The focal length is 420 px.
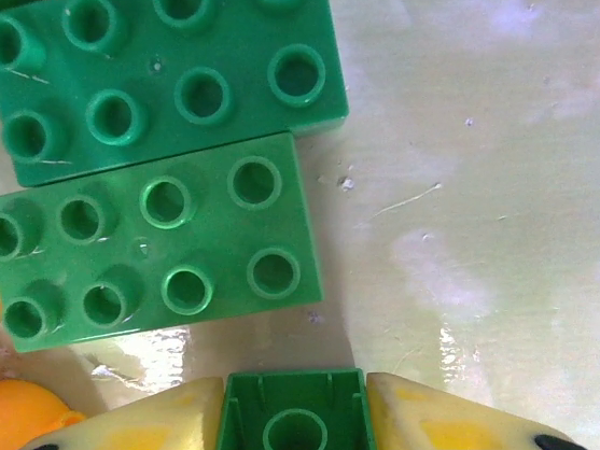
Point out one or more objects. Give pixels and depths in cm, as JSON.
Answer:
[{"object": "green lego", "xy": [295, 439], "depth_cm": 8.5}]

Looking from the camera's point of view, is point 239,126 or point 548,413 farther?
point 548,413

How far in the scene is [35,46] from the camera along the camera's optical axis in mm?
70

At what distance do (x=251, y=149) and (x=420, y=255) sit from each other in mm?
46

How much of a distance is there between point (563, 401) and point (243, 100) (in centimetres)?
9.7

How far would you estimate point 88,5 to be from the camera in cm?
7.0

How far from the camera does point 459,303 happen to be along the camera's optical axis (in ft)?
0.313

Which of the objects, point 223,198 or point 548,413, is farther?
point 548,413

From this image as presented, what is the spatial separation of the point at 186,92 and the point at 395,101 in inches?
1.75

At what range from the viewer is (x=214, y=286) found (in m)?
0.076

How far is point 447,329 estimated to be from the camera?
0.316ft

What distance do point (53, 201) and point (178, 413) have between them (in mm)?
45

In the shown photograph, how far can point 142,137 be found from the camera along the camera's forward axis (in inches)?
2.89

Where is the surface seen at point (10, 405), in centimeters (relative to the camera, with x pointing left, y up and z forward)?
(6.8, -4.3, 9.5)

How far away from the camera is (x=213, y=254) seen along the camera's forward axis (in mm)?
76

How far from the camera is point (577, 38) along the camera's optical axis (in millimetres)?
88

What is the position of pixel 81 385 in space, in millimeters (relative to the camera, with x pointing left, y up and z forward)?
(55, -40, 102)
